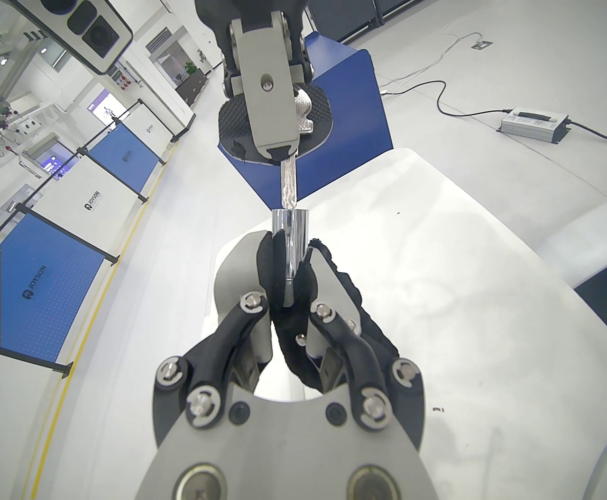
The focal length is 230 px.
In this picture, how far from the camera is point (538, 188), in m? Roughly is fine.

I'd estimate 0.88 m.

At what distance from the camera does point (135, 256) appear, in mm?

Its depth is about 2774 mm.

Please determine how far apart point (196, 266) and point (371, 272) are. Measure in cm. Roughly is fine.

roughly 176 cm

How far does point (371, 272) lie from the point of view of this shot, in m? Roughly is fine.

I'd say 0.40 m.

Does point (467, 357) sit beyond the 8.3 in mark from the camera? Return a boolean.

True

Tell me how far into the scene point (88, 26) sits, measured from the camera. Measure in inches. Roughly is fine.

Estimated at 4 in.

